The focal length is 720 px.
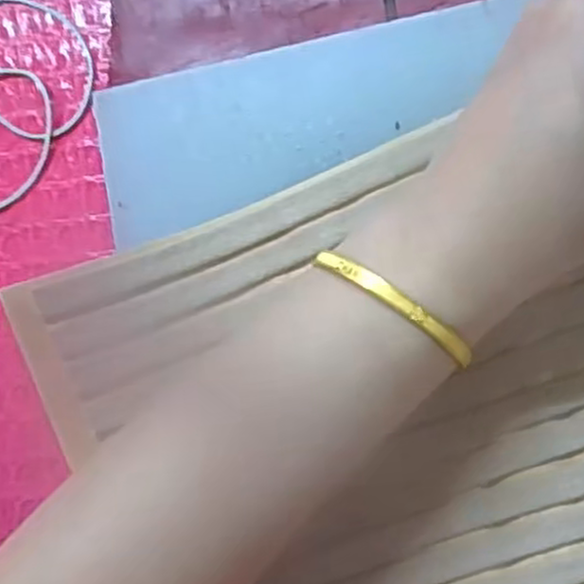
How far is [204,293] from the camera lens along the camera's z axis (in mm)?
256

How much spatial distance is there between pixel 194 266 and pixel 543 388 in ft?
0.414

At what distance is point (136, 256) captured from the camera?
0.841 ft

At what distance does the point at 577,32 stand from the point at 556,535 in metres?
0.156

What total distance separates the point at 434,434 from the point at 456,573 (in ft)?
0.158

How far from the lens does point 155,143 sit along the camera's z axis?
277 millimetres

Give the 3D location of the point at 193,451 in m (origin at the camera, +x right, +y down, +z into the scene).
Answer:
(-0.025, 0.043, 0.199)

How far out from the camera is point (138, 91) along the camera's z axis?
0.916ft

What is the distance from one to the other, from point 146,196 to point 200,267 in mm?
39

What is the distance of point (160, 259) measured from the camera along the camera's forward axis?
259 mm

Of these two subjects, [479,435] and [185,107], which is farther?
[185,107]

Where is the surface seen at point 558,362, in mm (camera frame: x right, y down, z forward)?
(87, 23, 221)

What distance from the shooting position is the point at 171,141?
275 millimetres

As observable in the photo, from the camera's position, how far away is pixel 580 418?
0.221 metres

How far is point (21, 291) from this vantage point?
242 millimetres

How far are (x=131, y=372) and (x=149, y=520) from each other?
0.073 meters

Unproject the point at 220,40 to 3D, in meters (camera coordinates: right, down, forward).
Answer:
(-0.026, -0.099, 0.294)

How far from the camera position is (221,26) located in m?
0.294

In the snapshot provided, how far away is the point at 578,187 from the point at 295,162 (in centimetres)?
12.1
